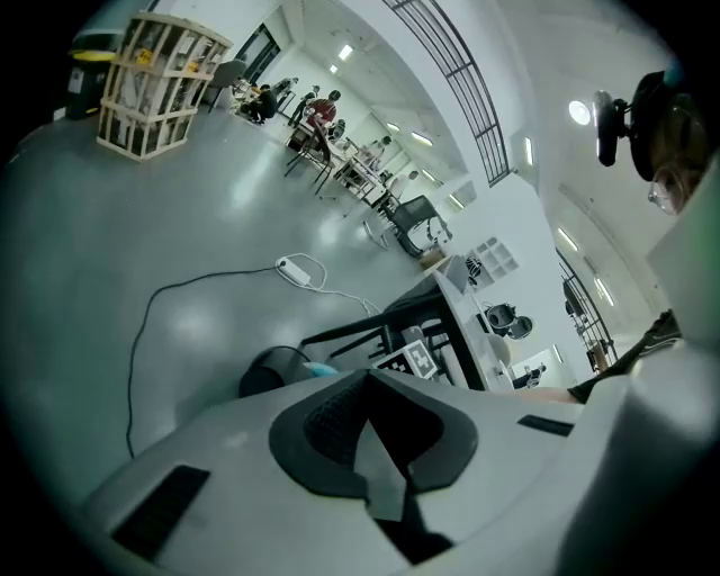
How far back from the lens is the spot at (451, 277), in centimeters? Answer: roughly 64.5 cm
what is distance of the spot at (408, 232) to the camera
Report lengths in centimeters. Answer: roughly 360.9 cm
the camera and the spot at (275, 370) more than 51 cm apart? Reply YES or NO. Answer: YES
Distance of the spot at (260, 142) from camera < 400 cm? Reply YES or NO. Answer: YES
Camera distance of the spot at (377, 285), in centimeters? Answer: roughly 179.7 cm
